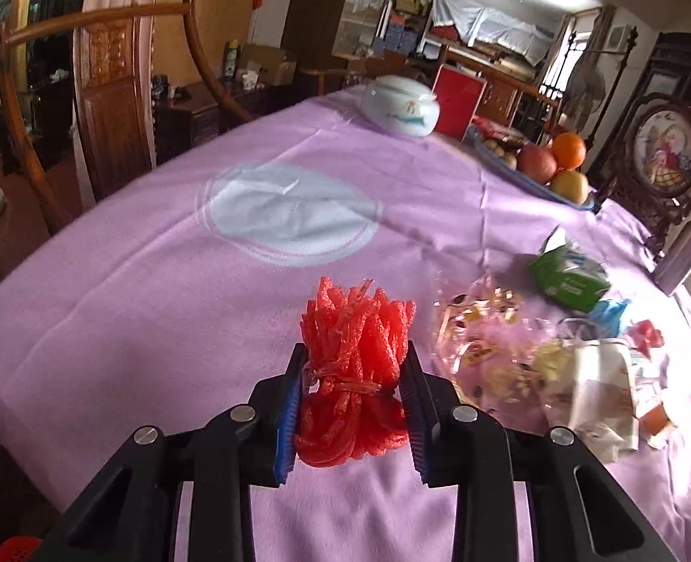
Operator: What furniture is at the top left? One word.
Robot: Chair
Operator: How far away from the viewer does point (570, 56) sit? Tell me briefly.
Robot: It's about 94.1 inches away.
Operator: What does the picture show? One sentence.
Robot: A gripper holds a red, stringy bundle over a purple-covered table with packaging, fruit and a lidded pot on it.
Operator: Where along the depth axis is the purple tablecloth at pixel (142, 301), counting from the camera? Tell me briefly.
Robot: About 6.4 inches.
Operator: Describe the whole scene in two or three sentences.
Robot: A black two-fingered gripper holds a tied bundle of red, stringy material above a table with a light purple cloth. On the right of the table are wrappers, a green packet and a paper cup, with a plate of fruit and a white lidded pot further back. Carved wooden chairs and a cluttered room are in the background.
